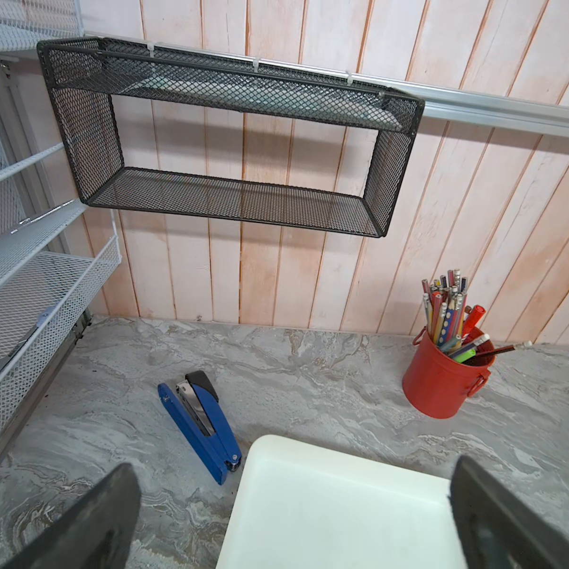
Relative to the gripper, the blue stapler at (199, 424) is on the left.
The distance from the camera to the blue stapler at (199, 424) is 41.2 cm.
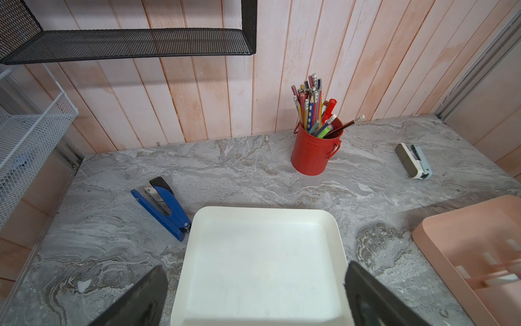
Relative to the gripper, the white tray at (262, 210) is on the right.
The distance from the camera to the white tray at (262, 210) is 35.8 cm.
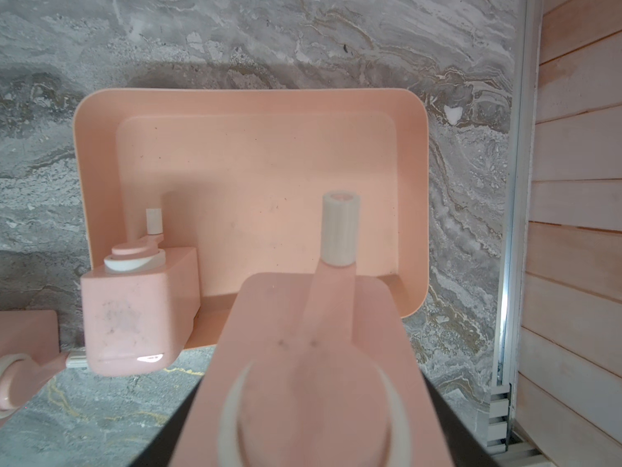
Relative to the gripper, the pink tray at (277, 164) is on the left.
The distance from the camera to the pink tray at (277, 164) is 25.9 cm.
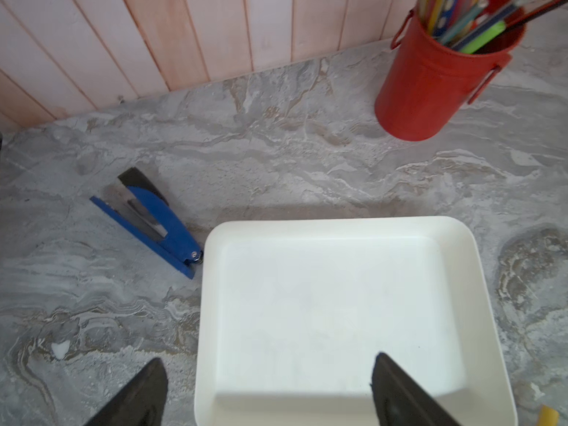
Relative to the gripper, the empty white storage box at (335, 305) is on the right.
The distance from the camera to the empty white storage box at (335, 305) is 26.2 cm.
